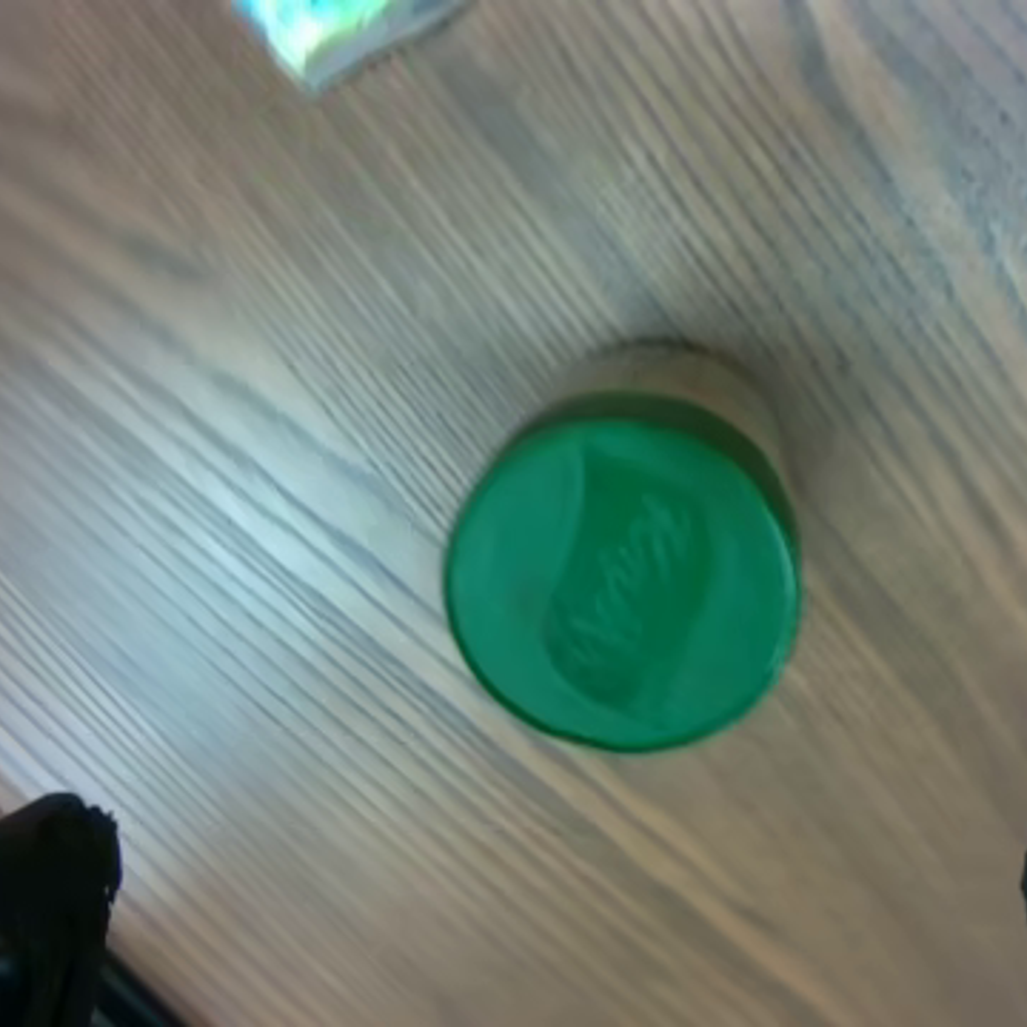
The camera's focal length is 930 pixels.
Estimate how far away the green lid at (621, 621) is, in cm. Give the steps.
Real size: about 6.6 cm
Opposite edges: (621, 395), (621, 748)
Apparent size = 748 - 395 = 353 px
Depth = focal length * real size / apparent size = 930 * 6.6 / 353 = 17.4 cm
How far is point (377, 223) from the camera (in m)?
0.238
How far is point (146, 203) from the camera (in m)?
0.246
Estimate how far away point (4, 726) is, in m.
0.311
